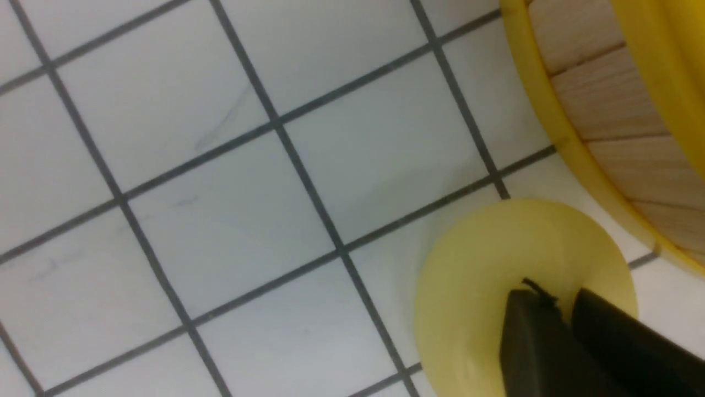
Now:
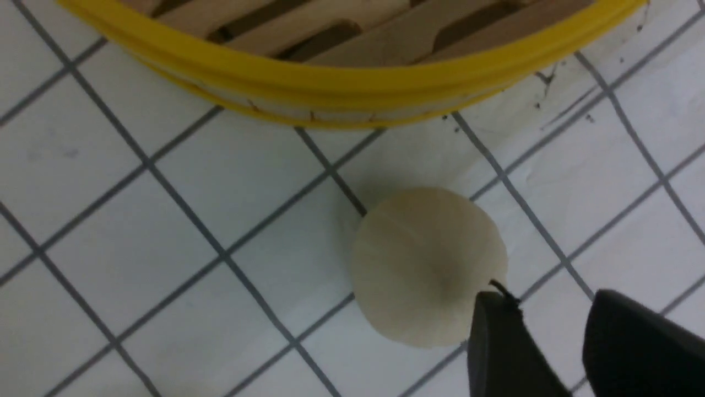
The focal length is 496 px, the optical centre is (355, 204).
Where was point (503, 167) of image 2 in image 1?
out of view
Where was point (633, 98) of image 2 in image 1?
out of view
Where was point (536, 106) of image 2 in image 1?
out of view
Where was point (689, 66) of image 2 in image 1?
out of view
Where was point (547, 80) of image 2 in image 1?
out of view
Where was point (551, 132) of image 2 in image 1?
out of view
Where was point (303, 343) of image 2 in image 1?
out of view
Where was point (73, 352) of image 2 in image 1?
out of view
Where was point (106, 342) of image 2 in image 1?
out of view
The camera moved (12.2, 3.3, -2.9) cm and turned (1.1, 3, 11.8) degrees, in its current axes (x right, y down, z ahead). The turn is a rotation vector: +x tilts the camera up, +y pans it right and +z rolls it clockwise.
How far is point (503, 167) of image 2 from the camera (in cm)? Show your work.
Match in image 1: out of view, so can't triangulate
Estimated depth ≈ 18.3 cm
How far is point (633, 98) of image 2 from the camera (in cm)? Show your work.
Match in image 1: out of view, so can't triangulate
Estimated depth ≈ 18.5 cm
